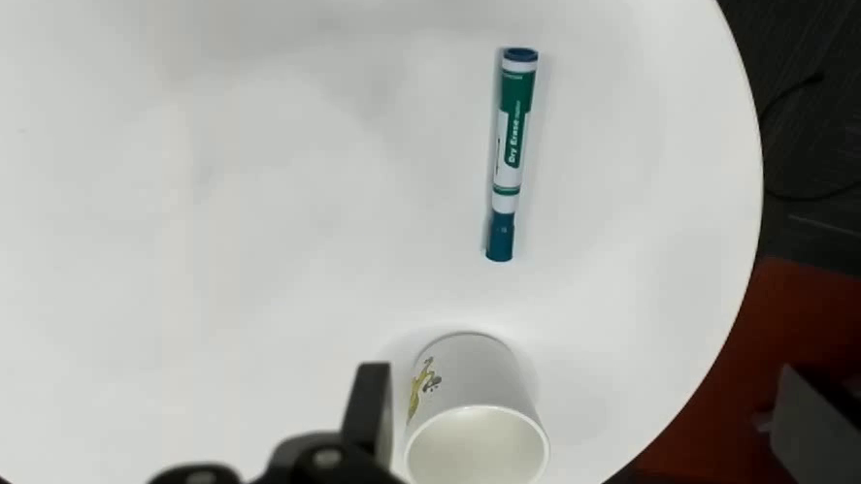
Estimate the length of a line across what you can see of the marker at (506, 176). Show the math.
Real size ≈ 13.2 cm
Endpoints: (497, 261), (521, 47)
Size in the image = √((521 − 497)² + (261 − 47)²) = 215 px
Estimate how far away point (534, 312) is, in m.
0.50
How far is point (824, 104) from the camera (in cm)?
129.1
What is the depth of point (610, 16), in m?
0.39
